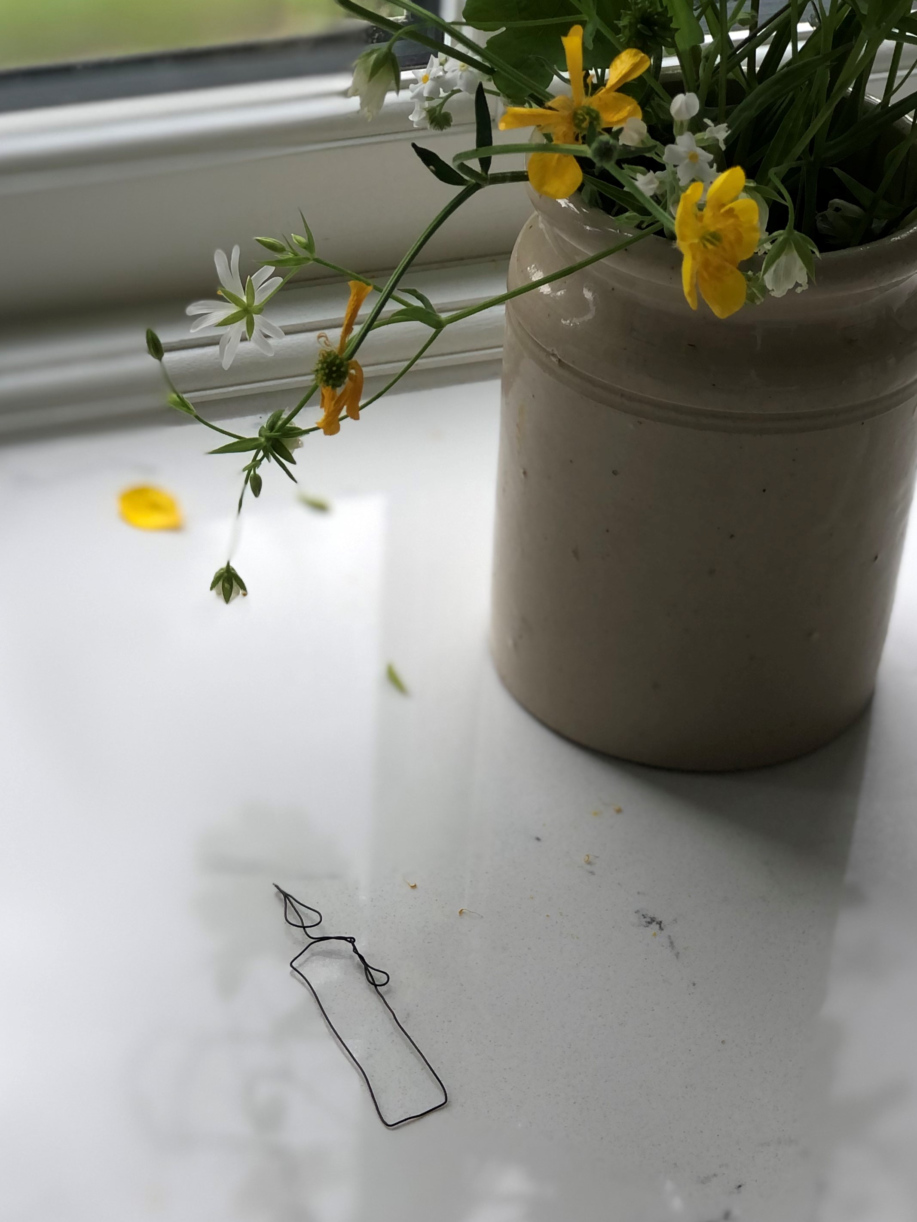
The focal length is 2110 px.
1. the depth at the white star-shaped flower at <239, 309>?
398 millimeters
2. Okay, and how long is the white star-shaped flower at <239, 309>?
23 millimeters
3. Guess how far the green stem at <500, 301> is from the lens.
385 millimeters
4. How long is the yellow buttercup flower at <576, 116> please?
29 millimeters
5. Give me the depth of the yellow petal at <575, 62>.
353 millimeters
